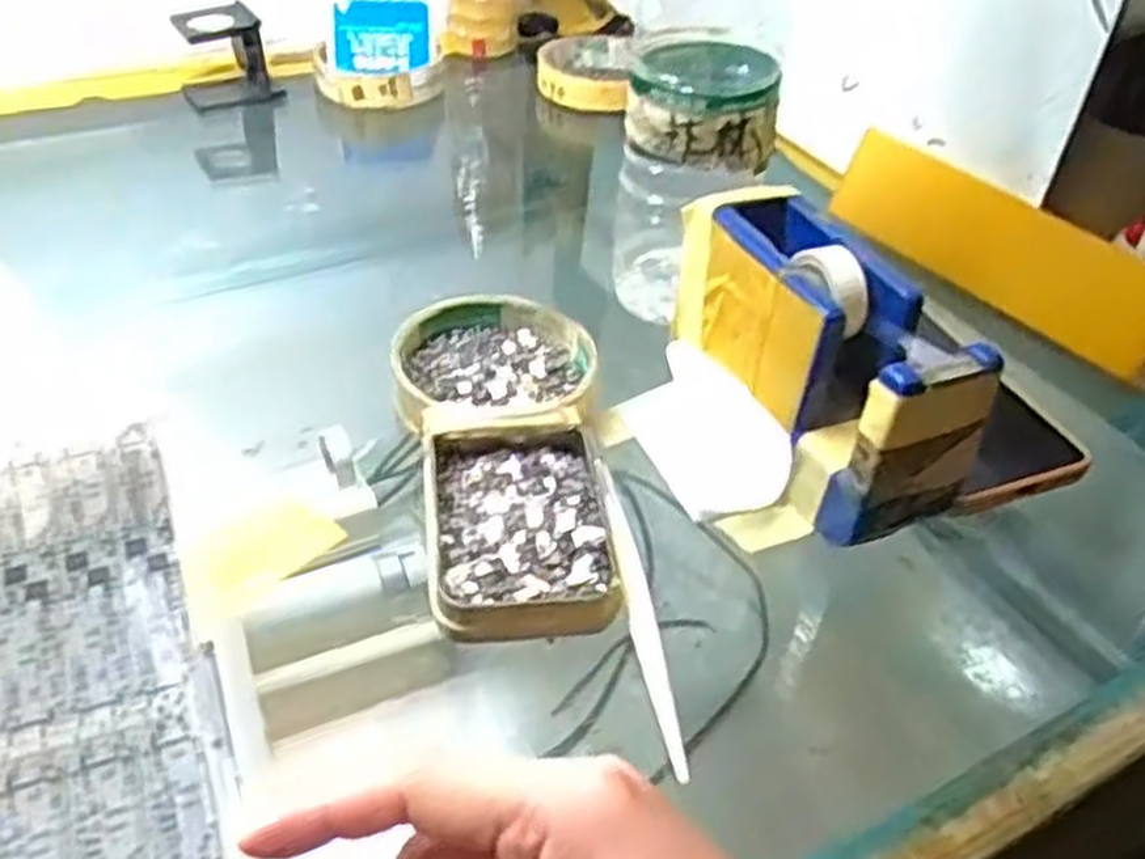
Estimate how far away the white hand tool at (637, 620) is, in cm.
34.3
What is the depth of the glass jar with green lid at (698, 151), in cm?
46.0
